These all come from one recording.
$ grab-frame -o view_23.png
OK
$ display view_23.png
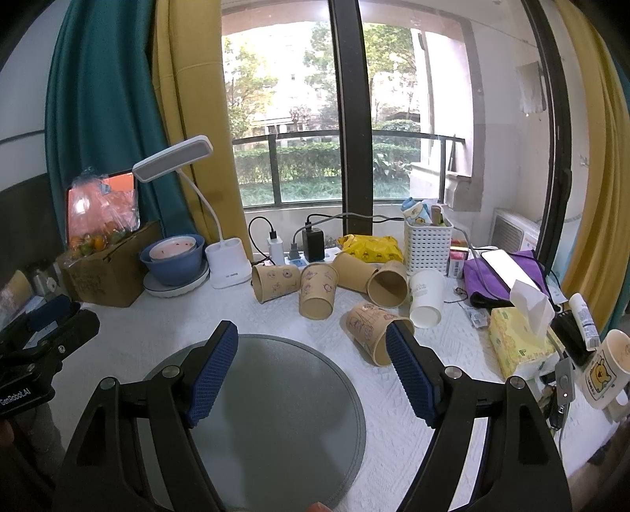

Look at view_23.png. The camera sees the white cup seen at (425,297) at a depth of 32.6 centimetres.
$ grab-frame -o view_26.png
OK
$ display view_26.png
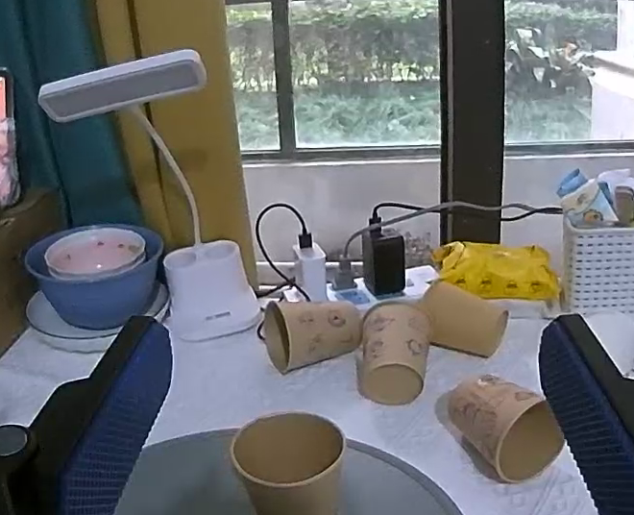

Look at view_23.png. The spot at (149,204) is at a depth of 53.4 centimetres.
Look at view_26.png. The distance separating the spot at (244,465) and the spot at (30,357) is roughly 33.4 centimetres.
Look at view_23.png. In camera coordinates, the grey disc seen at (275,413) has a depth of 23.0 centimetres.
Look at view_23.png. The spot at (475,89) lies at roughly 130.1 centimetres from the camera.
